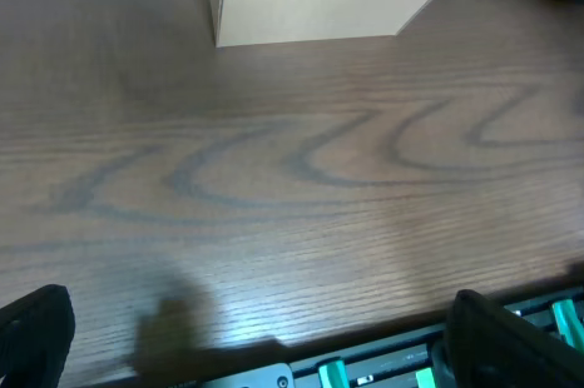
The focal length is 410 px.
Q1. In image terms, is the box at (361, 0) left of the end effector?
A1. No

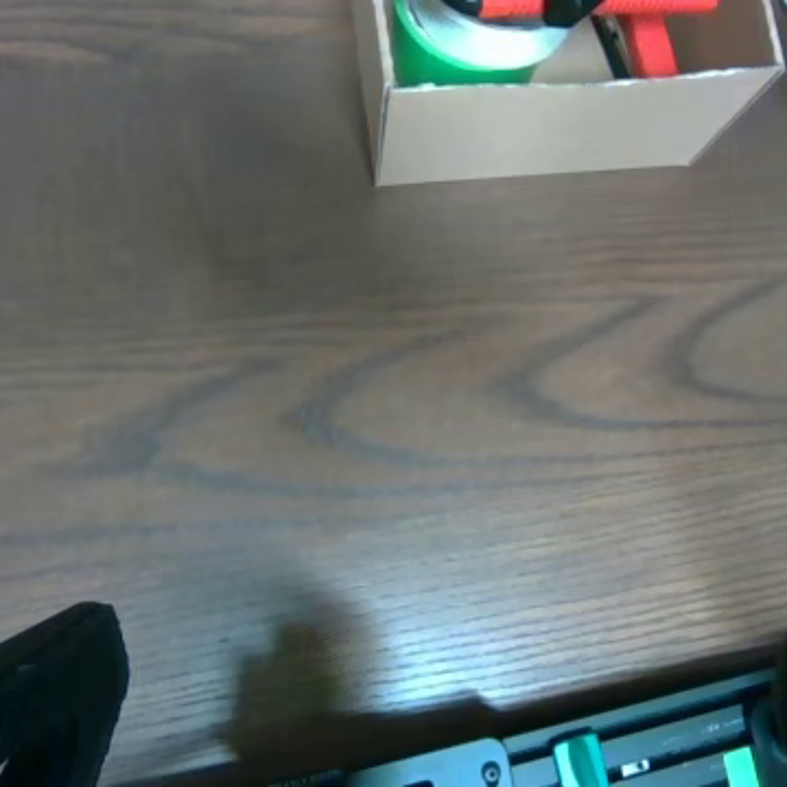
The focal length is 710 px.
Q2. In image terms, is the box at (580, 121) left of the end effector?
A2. No

